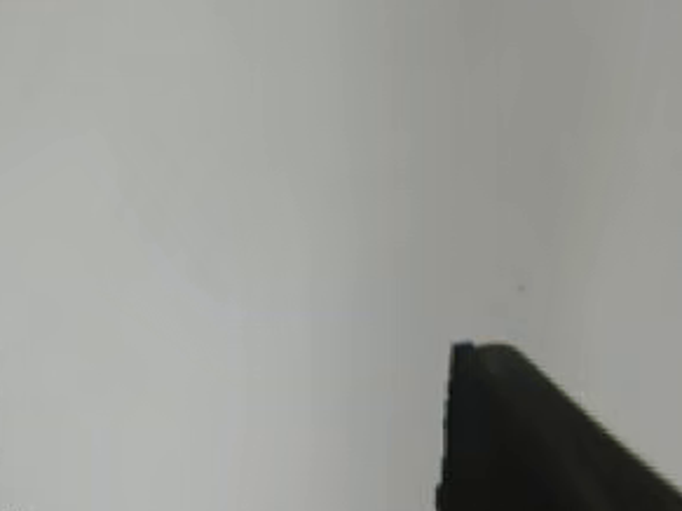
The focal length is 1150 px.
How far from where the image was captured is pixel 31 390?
36.0 cm

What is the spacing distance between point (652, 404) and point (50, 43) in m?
0.220

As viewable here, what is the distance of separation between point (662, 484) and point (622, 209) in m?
0.282

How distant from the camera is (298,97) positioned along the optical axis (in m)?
0.357

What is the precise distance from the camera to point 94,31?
1.151 feet

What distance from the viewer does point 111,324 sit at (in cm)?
36.0

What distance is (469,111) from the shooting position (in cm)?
36.2

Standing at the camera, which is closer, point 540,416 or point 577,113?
point 540,416

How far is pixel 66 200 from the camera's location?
355mm

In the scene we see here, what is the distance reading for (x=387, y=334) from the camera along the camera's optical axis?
36.7 cm

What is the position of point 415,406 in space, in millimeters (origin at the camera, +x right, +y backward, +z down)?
(23, -371, 48)

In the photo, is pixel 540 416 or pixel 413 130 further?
pixel 413 130

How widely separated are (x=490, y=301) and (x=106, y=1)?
0.153 meters

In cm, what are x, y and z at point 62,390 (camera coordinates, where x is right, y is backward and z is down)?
(-8.8, -36.1, 4.3)

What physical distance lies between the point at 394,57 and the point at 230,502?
5.91 inches

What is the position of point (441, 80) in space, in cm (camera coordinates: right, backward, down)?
(3.1, -36.0, -5.4)

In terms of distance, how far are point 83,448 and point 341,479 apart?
0.271 feet

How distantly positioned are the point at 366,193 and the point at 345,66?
4.0 cm

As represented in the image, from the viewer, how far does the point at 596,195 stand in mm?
367

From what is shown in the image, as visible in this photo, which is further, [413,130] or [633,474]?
[413,130]

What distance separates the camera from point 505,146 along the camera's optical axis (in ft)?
1.194
